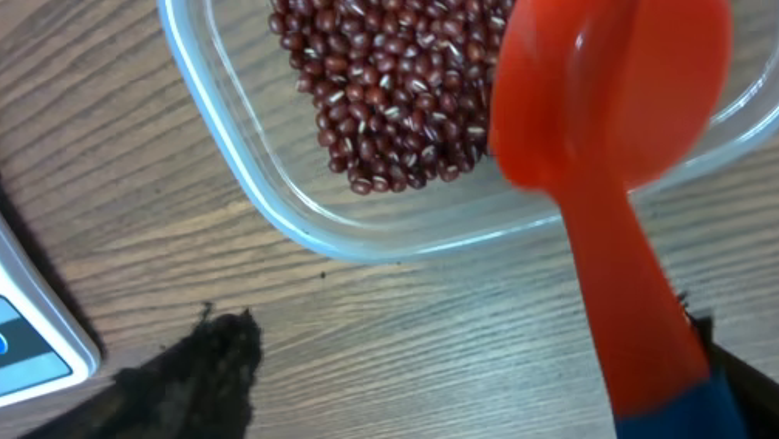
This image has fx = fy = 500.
**how far ahead along the gripper direction is the scale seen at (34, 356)
(Unit: centimeters) Reply in plain English.**
Close to 11.9 cm.

**Where do I need to move, side to side and up and down, to be pointing at the scale in centimeters? Reply in plain English.**
Approximately 22.1 cm to the left and 13.0 cm down.

